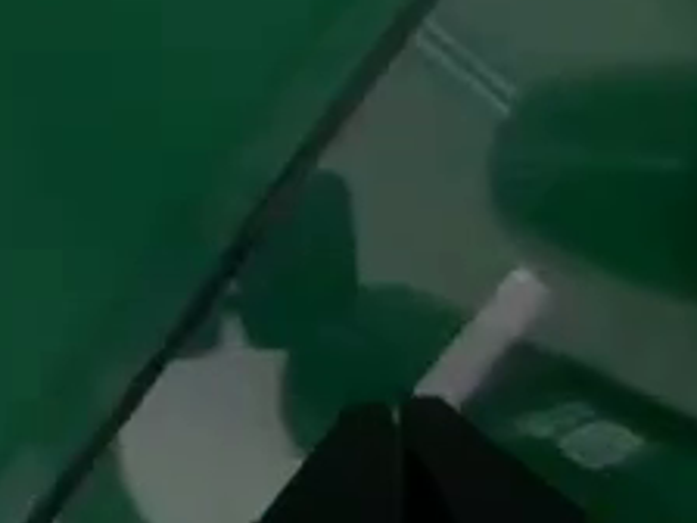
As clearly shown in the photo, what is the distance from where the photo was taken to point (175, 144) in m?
0.178

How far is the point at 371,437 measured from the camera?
95 mm

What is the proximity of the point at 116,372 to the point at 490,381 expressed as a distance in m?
0.071

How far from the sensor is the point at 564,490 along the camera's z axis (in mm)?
205

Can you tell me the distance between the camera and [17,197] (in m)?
0.171

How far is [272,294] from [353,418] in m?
0.086

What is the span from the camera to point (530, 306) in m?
0.198

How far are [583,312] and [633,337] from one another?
0.012 meters

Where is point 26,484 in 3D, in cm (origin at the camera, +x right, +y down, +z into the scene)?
(-5.8, 4.0, 17.8)

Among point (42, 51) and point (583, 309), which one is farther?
point (583, 309)

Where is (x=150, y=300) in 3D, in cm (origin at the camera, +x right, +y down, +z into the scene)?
(-3.5, 0.7, 18.0)

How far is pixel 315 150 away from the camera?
0.184m

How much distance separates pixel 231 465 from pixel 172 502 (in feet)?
0.042

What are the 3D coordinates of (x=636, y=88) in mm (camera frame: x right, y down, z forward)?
(54, -33, 199)

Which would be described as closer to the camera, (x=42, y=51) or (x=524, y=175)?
(x=42, y=51)

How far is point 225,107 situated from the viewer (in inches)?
7.07

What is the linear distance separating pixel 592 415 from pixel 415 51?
0.260 ft

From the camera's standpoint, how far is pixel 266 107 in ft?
0.595

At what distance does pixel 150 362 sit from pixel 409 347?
4.8cm

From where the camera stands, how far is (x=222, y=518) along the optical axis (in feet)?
0.613
